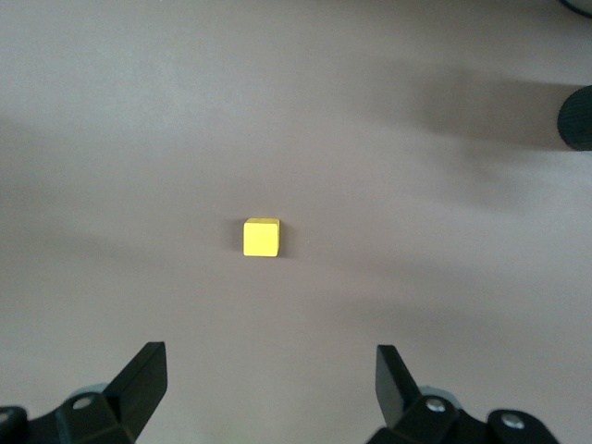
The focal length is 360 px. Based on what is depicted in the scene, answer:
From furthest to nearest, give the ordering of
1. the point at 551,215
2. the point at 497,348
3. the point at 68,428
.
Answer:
the point at 497,348, the point at 551,215, the point at 68,428

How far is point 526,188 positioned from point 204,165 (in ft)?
1.65

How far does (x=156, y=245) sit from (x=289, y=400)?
0.35 metres

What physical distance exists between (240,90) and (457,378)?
1.956 ft

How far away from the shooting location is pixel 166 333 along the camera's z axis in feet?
2.00

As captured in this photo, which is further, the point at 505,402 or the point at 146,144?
the point at 505,402

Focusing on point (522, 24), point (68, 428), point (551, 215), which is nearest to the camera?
point (68, 428)

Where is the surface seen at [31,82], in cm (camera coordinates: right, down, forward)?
(-40.7, -21.5, 54.1)

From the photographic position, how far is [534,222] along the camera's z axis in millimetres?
564

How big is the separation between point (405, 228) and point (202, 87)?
0.38m

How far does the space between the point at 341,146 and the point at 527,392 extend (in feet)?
1.75

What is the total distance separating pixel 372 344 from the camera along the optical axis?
0.60 meters

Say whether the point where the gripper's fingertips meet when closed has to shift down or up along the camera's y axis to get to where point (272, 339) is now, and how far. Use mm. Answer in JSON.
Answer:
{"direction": "down", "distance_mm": 137}

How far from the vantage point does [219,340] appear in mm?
610

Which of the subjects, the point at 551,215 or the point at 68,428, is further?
the point at 551,215

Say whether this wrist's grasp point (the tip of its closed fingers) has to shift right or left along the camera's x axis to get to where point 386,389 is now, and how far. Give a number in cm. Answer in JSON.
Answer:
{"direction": "right", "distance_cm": 4.4}

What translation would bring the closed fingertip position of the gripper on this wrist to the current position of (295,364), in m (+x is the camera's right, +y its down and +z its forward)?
(0.006, 0.184, 0.451)

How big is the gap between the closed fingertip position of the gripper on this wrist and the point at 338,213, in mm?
418

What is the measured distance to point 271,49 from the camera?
20.74 inches

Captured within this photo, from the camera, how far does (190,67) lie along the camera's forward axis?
534 millimetres

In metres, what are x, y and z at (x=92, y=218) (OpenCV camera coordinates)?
(-0.333, -0.008, 0.577)

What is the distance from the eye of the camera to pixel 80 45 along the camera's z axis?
0.53 meters

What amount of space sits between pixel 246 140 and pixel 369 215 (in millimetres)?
225

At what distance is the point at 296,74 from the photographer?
0.53 metres

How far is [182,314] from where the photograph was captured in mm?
603

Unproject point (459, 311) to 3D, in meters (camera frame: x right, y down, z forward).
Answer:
(0.267, 0.146, 0.592)

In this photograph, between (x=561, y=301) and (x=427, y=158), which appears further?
(x=561, y=301)
